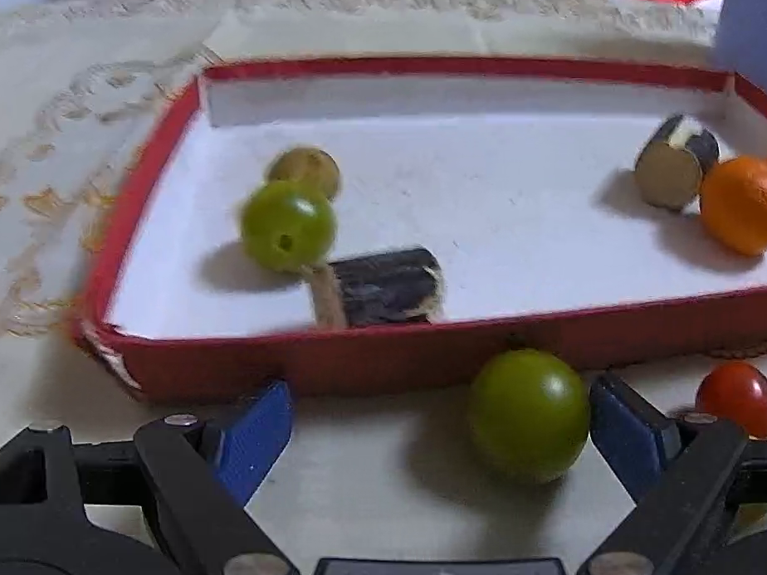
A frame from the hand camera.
open gripper how much for the green fruit at (x=526, y=402)? A rough figure will do.
Best guess: 3 centimetres.
Out of the red-rimmed white tray at (x=498, y=163) and the green fruit at (x=526, y=402), which is closer in?
The green fruit is closest.
Measure the green fruit at (x=526, y=402) to the red-rimmed white tray at (x=498, y=163), straight line. A rough figure will do.
Best guess: 18 centimetres.
